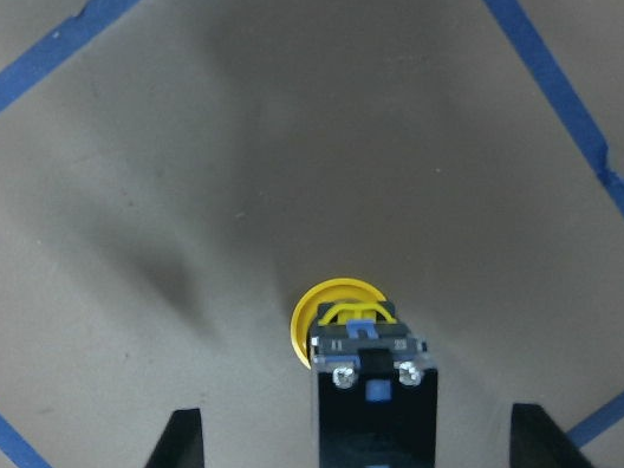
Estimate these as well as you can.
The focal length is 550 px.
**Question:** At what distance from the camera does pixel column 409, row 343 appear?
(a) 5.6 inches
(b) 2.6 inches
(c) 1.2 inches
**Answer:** (a) 5.6 inches

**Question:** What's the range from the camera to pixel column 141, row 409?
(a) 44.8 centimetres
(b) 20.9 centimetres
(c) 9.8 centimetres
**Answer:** (b) 20.9 centimetres

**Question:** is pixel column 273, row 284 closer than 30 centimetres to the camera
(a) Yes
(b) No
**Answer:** (a) Yes

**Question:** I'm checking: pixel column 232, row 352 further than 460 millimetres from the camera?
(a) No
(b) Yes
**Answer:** (a) No

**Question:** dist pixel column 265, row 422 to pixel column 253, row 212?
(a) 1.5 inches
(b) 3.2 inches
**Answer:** (b) 3.2 inches

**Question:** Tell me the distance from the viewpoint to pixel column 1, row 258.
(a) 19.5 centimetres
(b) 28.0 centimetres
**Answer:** (a) 19.5 centimetres

